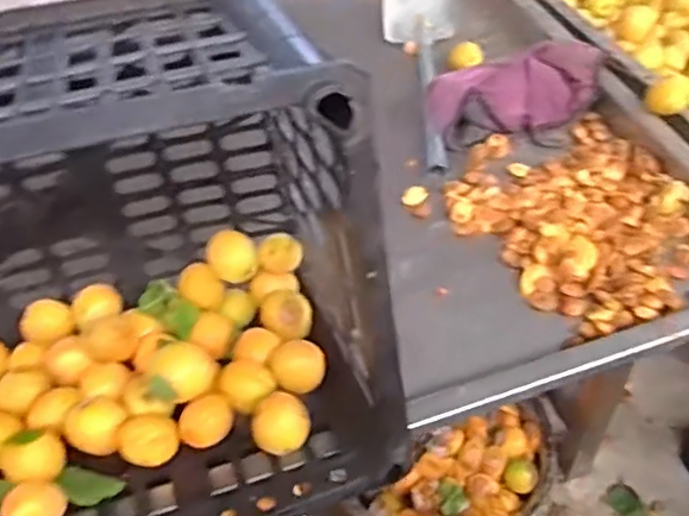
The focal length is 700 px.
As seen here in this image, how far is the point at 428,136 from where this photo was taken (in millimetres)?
921

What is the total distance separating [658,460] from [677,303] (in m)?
0.40

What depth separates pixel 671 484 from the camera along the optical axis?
3.215 feet

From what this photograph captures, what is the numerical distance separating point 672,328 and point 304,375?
1.193ft

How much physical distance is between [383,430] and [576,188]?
0.45 m

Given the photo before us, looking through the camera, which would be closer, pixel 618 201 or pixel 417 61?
pixel 618 201

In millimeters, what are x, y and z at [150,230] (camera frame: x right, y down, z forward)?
(-179, -25, 679)

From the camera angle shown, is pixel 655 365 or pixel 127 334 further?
pixel 655 365

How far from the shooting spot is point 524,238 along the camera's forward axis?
793mm

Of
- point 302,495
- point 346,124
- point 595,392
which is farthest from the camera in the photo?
point 595,392

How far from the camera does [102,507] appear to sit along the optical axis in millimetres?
564

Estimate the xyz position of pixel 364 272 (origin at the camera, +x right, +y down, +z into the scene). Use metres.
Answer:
(0.013, 0.010, 0.446)

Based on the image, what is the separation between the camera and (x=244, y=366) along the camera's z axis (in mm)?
619

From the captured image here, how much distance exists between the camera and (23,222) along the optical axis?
2.110 feet

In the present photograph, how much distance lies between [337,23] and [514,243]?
0.54 m

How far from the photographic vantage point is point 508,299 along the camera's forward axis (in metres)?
0.76

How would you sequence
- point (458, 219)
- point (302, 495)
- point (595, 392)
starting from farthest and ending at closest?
point (595, 392) > point (458, 219) > point (302, 495)

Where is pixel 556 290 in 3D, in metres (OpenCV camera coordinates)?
(0.232, 0.036, 0.749)

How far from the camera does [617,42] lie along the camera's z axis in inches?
40.58

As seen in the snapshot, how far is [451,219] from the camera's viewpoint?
0.84 m

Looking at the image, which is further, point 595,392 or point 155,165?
point 595,392

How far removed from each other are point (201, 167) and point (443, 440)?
0.52m

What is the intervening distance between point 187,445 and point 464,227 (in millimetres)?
415
